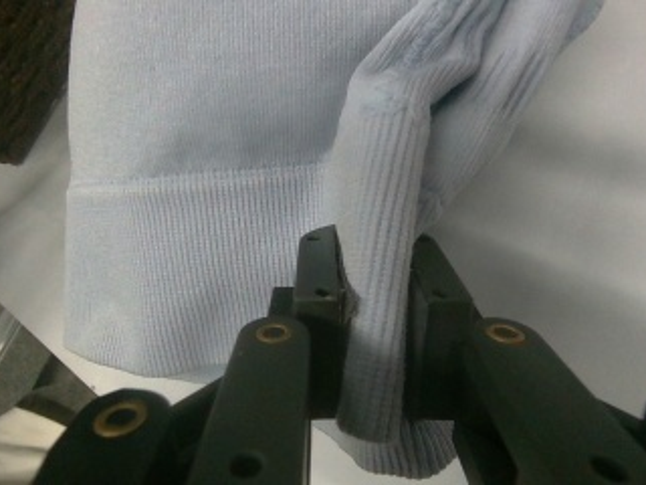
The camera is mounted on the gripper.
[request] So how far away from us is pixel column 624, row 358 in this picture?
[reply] 13.5 centimeters
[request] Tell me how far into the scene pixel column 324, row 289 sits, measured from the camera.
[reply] 8.0 centimeters
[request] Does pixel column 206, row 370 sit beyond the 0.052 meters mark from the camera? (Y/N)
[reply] Y
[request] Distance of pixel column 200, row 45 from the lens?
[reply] 10.4 centimeters
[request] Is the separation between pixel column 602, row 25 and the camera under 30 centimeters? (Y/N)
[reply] Y
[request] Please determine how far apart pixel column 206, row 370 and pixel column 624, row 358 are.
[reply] 12.7 centimeters
